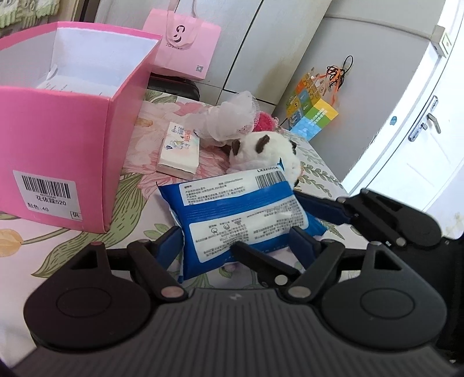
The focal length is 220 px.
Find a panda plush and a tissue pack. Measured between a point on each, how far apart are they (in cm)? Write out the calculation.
Panda plush: at (266, 151), depth ≈ 22.0 cm
Tissue pack: at (179, 151), depth ≈ 22.9 cm
Difference in the image plane ≈ 9.3 cm
Depth difference = 22.9 - 22.0 = 0.9 cm
Straight-line distance = √(difference in the image plane² + depth difference²) = √(9.3² + 0.9²) = 9.3 cm
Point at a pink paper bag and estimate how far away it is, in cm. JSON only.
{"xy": [182, 43], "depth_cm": 72.6}
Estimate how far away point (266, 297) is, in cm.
5.7
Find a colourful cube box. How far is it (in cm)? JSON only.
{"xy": [313, 113], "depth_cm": 78.0}
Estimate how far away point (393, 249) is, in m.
0.108
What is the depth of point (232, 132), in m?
0.247
